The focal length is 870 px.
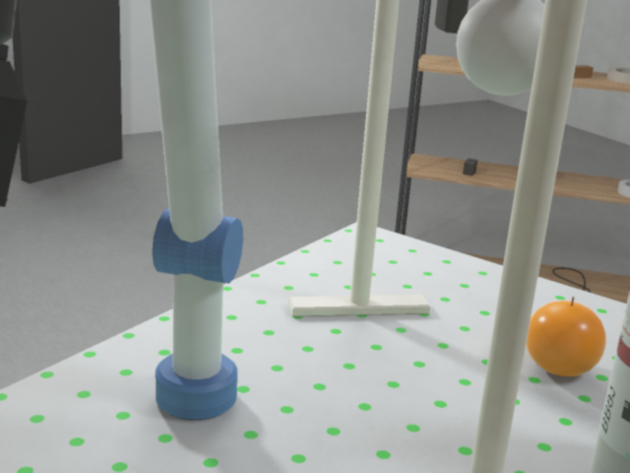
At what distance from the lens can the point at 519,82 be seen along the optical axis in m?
0.553

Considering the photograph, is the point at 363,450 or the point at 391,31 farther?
the point at 391,31

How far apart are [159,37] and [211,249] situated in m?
0.180

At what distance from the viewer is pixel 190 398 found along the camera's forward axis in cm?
76.0

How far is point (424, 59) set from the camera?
2529mm

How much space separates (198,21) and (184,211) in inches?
6.26

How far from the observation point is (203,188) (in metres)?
0.692

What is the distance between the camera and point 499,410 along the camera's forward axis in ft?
1.908

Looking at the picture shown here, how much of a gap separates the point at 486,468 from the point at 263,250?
2.161 meters

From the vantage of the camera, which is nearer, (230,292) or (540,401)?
(540,401)

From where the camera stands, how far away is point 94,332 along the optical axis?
2.183m

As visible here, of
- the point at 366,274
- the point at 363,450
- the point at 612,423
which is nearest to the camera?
the point at 612,423

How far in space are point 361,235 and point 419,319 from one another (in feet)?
0.400

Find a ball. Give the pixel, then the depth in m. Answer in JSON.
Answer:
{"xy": [500, 44], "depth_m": 0.540}

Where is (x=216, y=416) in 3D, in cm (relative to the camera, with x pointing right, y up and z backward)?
(-8.9, -16.1, -77.6)

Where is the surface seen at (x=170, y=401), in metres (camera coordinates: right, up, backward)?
(-0.127, -0.146, -0.767)

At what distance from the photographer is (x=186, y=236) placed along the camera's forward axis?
0.716 m

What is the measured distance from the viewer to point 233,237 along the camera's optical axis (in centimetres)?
73.7
